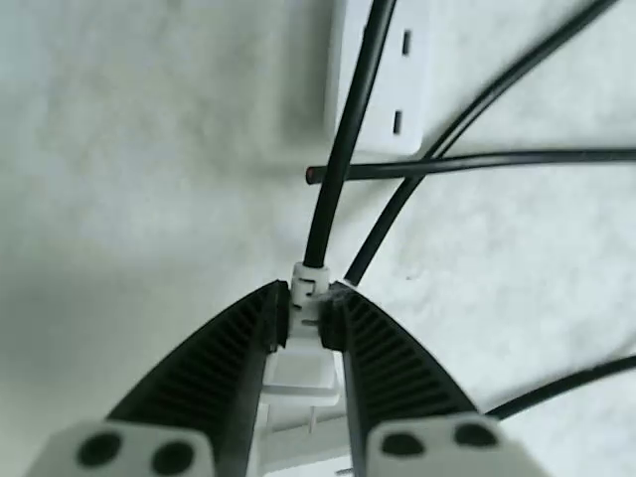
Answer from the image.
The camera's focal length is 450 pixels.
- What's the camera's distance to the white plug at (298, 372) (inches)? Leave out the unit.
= 5.3
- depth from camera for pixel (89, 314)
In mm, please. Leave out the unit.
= 174
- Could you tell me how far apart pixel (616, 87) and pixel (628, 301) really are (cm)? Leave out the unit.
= 7.9
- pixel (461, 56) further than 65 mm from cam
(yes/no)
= Yes
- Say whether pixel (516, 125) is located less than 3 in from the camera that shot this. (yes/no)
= No
